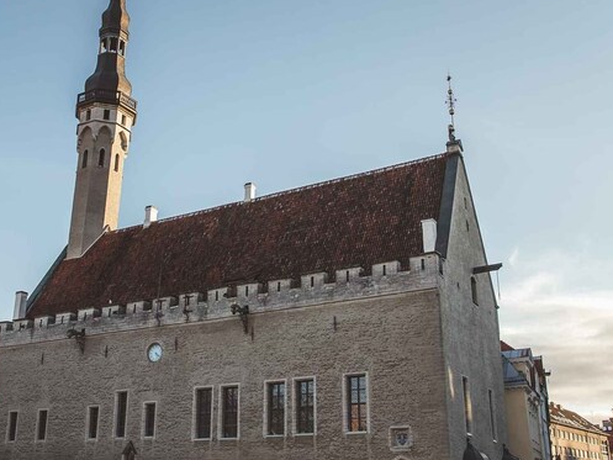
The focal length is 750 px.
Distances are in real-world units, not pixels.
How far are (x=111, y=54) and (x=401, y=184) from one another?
2075cm

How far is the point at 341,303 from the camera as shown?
2752 cm

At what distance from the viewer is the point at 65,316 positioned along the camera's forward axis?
33.9 m

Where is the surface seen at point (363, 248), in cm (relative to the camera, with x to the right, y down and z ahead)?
(215, 71, 2877)

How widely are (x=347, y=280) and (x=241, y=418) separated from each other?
6576mm

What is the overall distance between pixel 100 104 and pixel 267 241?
15301 millimetres

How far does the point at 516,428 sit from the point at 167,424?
61.6 ft

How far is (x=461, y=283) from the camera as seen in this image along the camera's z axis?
96.2 feet

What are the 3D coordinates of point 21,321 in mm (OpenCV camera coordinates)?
(-13636, 4376, 35476)

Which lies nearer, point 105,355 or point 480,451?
point 480,451

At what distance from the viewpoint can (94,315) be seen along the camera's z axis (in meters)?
33.3

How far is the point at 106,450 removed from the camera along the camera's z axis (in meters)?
30.9

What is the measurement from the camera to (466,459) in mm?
25387

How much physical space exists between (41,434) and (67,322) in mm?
5012

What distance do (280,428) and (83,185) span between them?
63.3ft

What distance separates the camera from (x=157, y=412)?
30.2 m

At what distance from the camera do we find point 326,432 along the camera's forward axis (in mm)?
26463

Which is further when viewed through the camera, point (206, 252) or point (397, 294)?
point (206, 252)

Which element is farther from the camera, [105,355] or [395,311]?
[105,355]

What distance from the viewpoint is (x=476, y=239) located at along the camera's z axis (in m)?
32.5

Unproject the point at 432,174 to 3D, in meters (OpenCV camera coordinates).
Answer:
(5.07, -2.24, 30.61)
